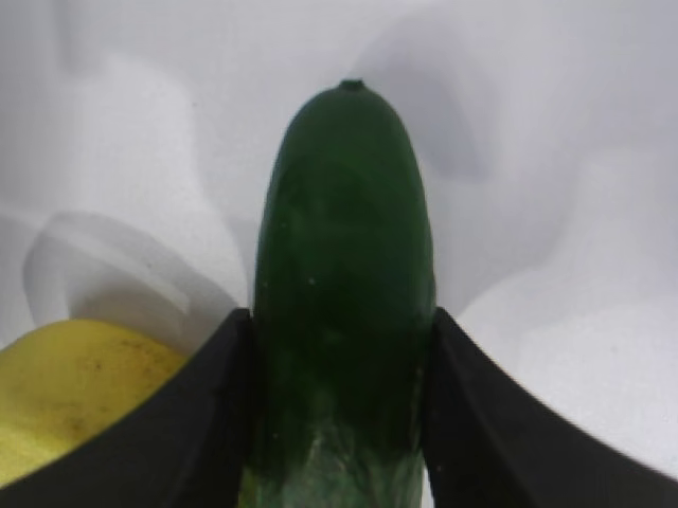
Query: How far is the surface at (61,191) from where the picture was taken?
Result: About 133mm.
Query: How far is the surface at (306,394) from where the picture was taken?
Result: About 97mm.
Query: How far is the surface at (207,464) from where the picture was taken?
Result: About 75mm.
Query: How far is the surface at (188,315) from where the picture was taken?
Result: About 139mm.
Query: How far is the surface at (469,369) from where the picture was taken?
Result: About 90mm.
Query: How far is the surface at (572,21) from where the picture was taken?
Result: About 102mm.
